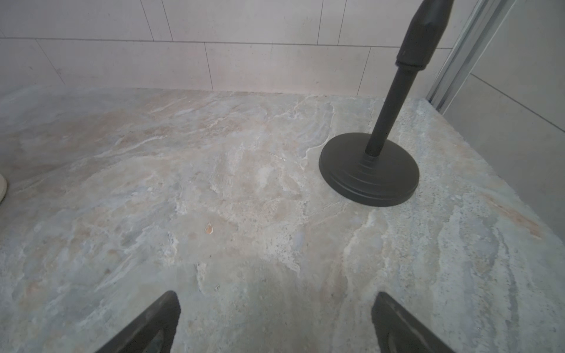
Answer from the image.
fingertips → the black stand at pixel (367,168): 18.9 centimeters
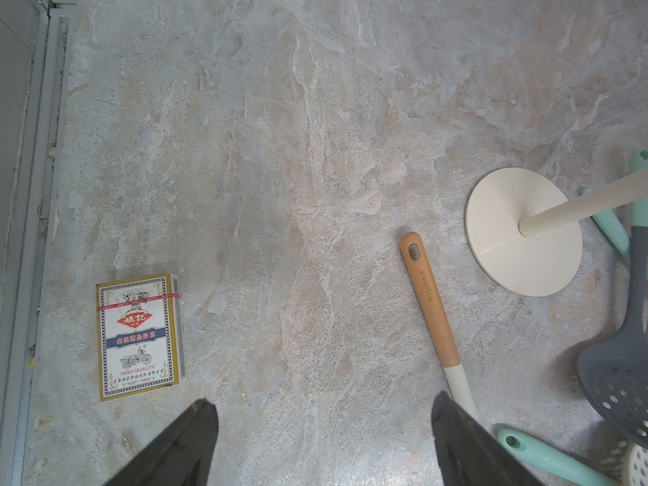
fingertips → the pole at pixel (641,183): 26.2 centimeters
